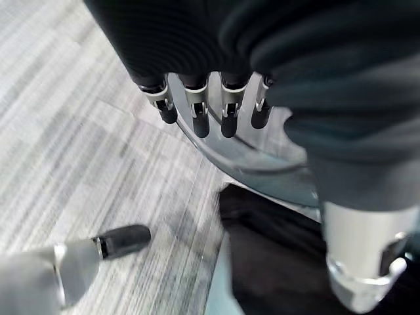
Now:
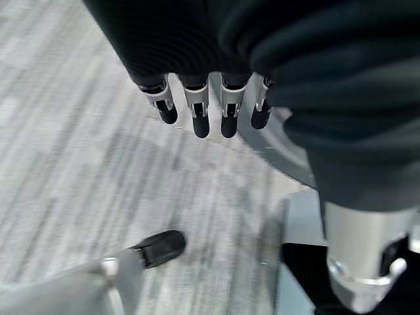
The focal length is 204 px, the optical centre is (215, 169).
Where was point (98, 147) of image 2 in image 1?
[36, 124]
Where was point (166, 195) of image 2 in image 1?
[107, 182]
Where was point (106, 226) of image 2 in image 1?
[34, 208]
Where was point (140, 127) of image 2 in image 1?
[87, 109]
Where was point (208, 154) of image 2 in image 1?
[160, 145]
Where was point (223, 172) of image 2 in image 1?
[173, 164]
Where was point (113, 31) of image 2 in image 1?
on the gripper
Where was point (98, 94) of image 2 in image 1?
[45, 69]
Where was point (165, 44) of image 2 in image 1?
on the gripper
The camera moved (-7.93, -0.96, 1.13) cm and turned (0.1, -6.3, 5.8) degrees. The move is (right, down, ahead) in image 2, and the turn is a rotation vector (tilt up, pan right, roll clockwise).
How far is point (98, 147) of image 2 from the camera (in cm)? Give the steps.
Same point in image 1: (36, 124)
Lens distortion: small
Without the rotation = (36, 124) rotated by (-0.1, 6.3, -5.8) degrees = (69, 144)
Shift in x = 69 - 98 = -29 px
Pixels from centre = 69 - 215 = -146 px
Depth = (focal length × move right - pixels from centre × move ahead) / shift = (204 × (-7.93) - (-146) × 1.13) / (-29) = (-1617.72 - (-164.98)) / (-29) = -1452.74 / (-29) = 50.1 cm
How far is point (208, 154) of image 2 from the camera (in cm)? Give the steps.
Same point in image 1: (160, 145)
Lens distortion: small
Without the rotation = (160, 145) rotated by (-0.1, 6.3, -5.8) degrees = (181, 150)
Shift in x = 181 - 208 = -27 px
Pixels from centre = 181 - 215 = -34 px
Depth = (focal length × move right - pixels from centre × move ahead) / shift = (204 × (-7.93) - (-34) × 1.13) / (-27) = (-1617.72 - (-38.42)) / (-27) = -1579.3 / (-27) = 58.5 cm
